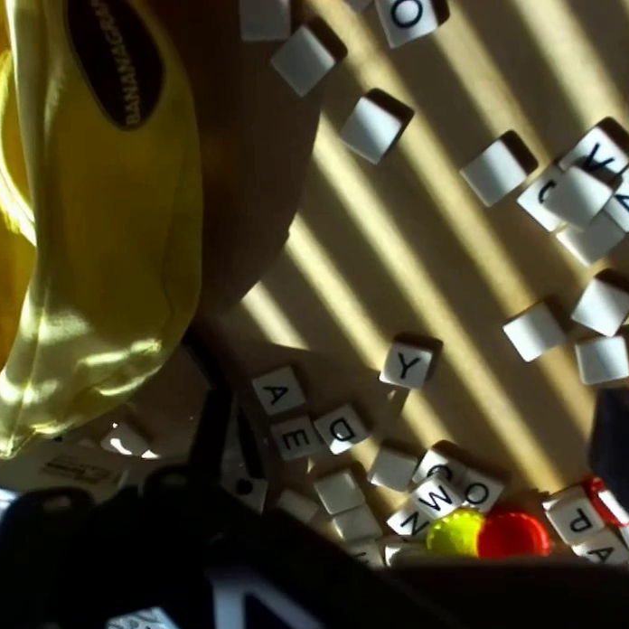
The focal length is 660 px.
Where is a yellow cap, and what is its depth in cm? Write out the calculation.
Pixel: (454, 533)
Opposite edges: (429, 530), (479, 533)
Apparent size = √((479 − 429)² + (533 − 530)²) = 50 px
Actual size ≈ 2.2 cm
Distance = focal length × actual size ÷ apparent size = 660 × 2.2 ÷ 50 = 29.0 cm
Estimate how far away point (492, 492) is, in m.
0.297
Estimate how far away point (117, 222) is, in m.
0.239
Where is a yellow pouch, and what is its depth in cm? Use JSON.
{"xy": [109, 225], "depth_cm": 23.7}
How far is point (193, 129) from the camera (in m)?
0.253
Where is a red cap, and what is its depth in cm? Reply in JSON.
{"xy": [514, 535], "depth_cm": 29.6}
